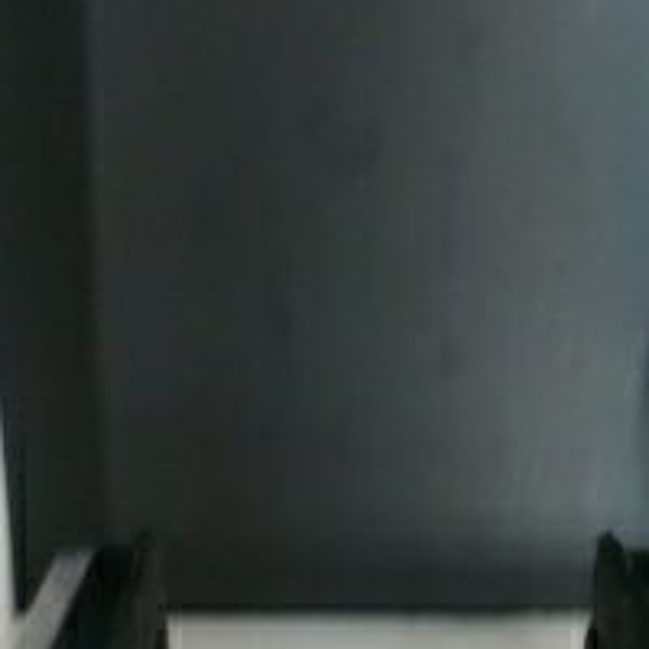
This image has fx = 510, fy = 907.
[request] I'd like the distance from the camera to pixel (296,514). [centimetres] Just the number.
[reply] 19.5
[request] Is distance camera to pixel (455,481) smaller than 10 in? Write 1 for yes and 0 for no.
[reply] 1
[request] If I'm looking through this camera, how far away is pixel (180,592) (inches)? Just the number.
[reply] 7.8
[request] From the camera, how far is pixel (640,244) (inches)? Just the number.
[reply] 7.0
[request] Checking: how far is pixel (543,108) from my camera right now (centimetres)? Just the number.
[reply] 16.5
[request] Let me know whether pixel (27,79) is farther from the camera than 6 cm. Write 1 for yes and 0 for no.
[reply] 1
